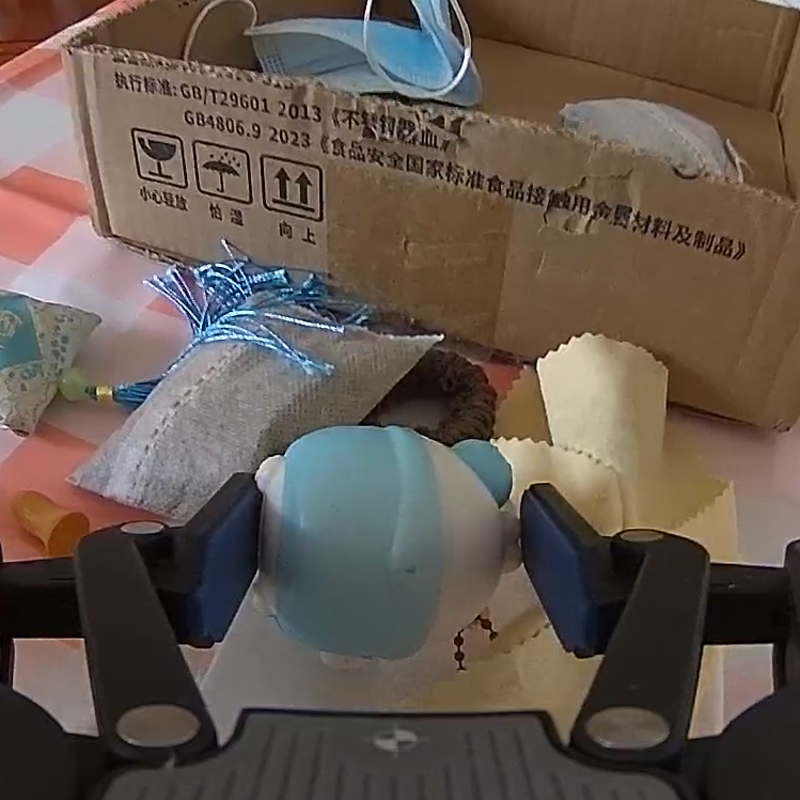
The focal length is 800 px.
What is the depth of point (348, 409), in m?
0.194
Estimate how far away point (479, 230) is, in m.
0.214
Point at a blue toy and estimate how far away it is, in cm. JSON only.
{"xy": [386, 542], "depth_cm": 12.4}
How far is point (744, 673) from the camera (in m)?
0.164
